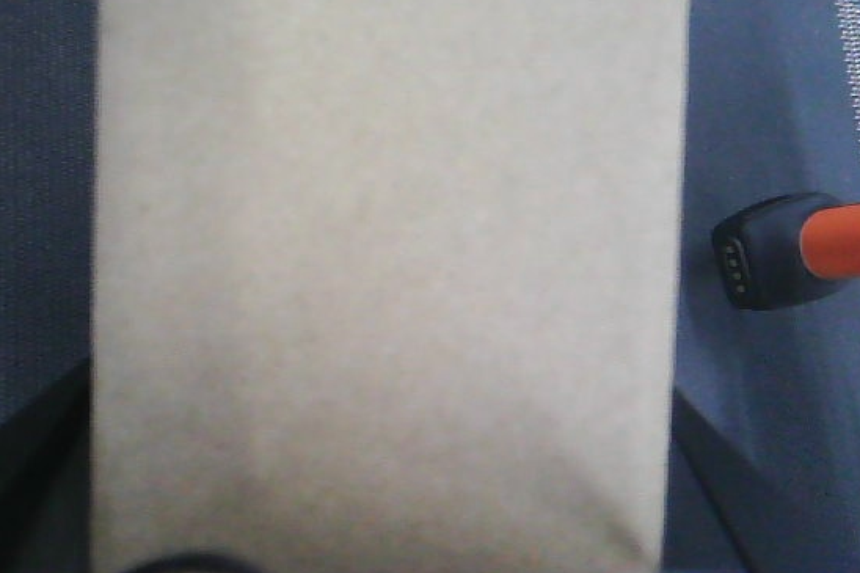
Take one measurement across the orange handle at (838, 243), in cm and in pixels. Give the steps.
Actual span ≈ 3.0 cm
Edge pixels: (838, 208), (838, 278)
Span in pixels = 278 - 208 = 70 px
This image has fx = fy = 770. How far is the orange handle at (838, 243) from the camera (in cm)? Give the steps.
Distance from the camera = focal length × actual span / span in pixels = 770 × 3.0 / 70 = 33.0 cm
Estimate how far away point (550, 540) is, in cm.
6.7
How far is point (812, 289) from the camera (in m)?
0.341
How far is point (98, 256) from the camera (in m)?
0.071
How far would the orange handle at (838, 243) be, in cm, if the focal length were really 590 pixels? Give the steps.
Distance from the camera = focal length × actual span / span in pixels = 590 × 3.0 / 70 = 25.3 cm
